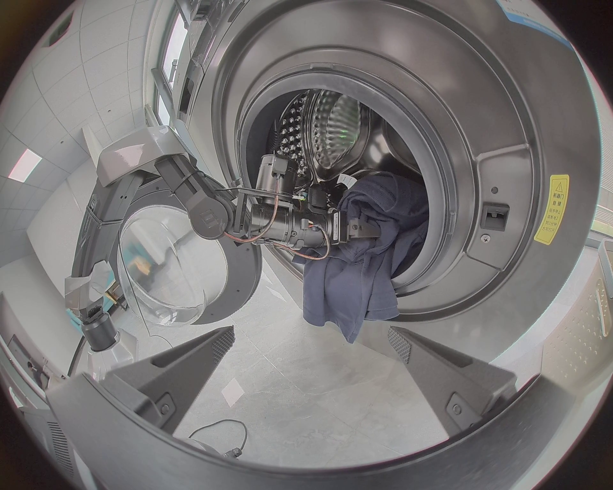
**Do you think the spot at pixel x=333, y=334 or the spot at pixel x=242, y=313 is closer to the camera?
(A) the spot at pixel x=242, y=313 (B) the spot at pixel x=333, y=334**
B

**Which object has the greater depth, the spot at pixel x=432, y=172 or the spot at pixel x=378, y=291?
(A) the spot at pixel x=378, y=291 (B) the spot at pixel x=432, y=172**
A

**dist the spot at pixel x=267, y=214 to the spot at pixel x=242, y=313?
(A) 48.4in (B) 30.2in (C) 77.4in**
B

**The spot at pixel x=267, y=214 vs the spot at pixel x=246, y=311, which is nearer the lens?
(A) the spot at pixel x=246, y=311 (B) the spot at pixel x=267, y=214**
B

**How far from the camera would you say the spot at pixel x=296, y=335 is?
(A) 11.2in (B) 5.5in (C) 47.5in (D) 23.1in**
D

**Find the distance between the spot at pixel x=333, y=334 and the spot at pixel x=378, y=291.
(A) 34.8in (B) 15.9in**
B

